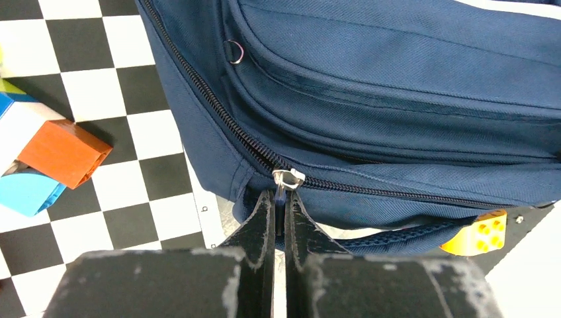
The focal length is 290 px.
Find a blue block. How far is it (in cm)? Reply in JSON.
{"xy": [30, 191], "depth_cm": 19.2}
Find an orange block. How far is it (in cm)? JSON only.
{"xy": [63, 152], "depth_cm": 19.2}
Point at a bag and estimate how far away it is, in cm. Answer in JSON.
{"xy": [390, 96], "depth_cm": 15.9}
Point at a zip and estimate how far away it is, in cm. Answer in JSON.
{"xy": [269, 160], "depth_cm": 13.7}
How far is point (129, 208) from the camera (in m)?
0.241
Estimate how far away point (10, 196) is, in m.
0.189
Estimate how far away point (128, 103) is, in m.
0.227
